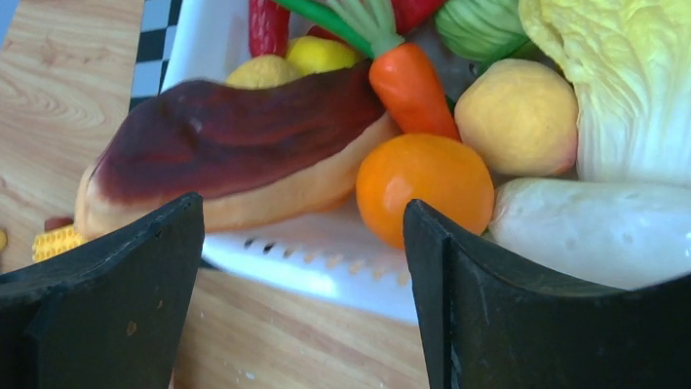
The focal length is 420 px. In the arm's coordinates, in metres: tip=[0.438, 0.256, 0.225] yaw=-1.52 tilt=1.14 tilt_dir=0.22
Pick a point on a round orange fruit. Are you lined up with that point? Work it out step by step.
Round orange fruit: pixel (422, 167)
Going straight down, the gripper lands at: (373, 222)
Error right in the picture ≈ 0.030 m
Error up in the picture ≈ 0.028 m
Picture right, in the arm's axes = (cos(yaw), sin(yaw)) = (cos(-1.52), sin(-1.52)) = (0.051, -0.999)
Picture up, in the arm's axes = (-sin(yaw), cos(yaw)) = (0.999, 0.051)
Move = error right × picture right + error up × picture up = 0.030 × (0.051, -0.999) + 0.028 × (0.999, 0.051) = (0.030, -0.029) m
Goal = tip + move = (0.438, 0.256) + (0.030, -0.029) = (0.468, 0.227) m
Length of the move = √(0.030² + (-0.029)²) = 0.042 m
Lined up (within 0.02 m)? 0.042 ≥ 0.02, so no
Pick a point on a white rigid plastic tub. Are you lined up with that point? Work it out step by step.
White rigid plastic tub: pixel (313, 254)
Going straight down, the gripper lands at: (373, 222)
Error right in the picture ≈ -0.022 m
Error up in the picture ≈ -0.019 m
Picture right, in the arm's axes = (cos(yaw), sin(yaw)) = (cos(-1.52), sin(-1.52)) = (0.051, -0.999)
Picture up, in the arm's axes = (-sin(yaw), cos(yaw)) = (0.999, 0.051)
Move = error right × picture right + error up × picture up = -0.022 × (0.051, -0.999) + (-0.019) × (0.999, 0.051) = (-0.020, 0.021) m
Goal = tip + move = (0.438, 0.256) + (-0.020, 0.021) = (0.418, 0.277) m
Length of the move = √((-0.020)² + 0.021²) = 0.029 m
Lined up (within 0.02 m)? 0.029 ≥ 0.02, so no
